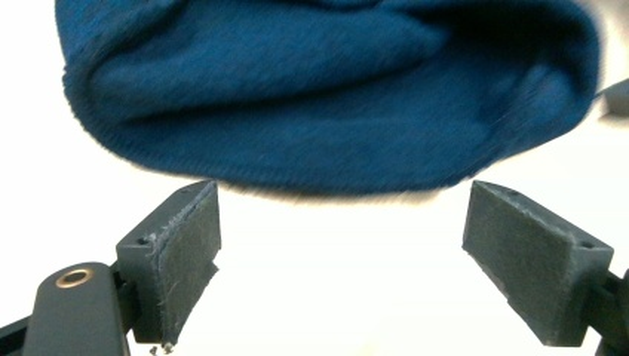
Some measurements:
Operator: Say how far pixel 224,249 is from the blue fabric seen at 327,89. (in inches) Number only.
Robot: 3.3
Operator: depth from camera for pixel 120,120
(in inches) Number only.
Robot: 5.6
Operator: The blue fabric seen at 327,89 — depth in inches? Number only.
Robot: 5.8
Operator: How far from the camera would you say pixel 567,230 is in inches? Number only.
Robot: 2.6
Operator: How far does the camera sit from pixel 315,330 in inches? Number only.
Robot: 4.4
